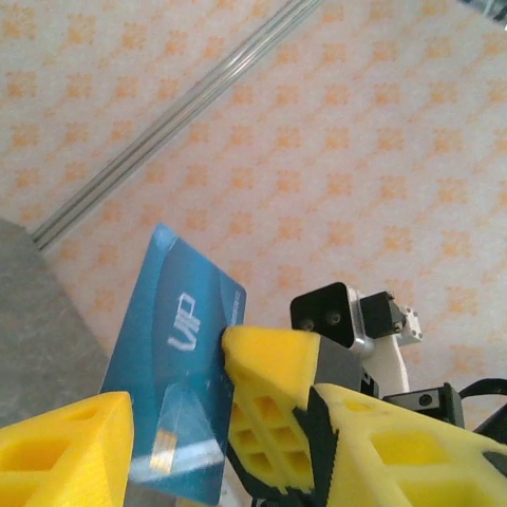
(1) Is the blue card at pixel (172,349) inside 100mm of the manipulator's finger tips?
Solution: Yes
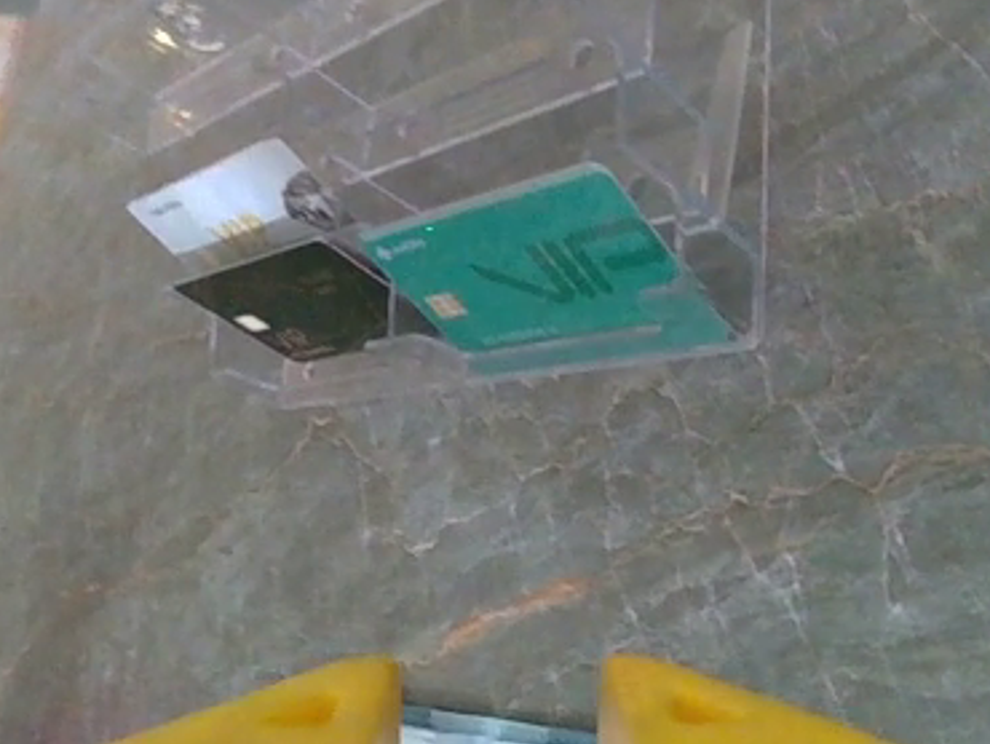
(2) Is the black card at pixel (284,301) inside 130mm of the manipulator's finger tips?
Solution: No
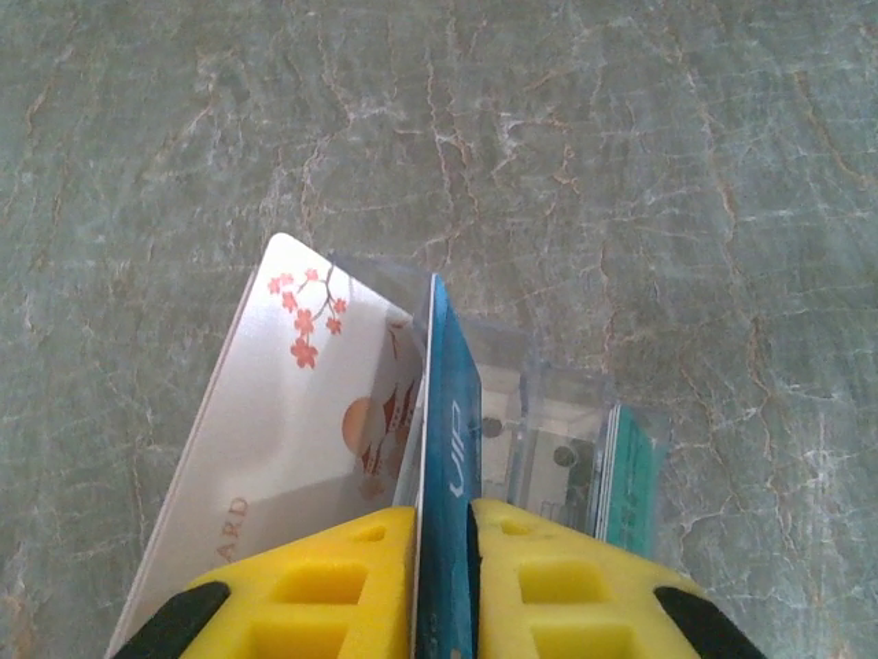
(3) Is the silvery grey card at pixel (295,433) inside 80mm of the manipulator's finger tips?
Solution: Yes
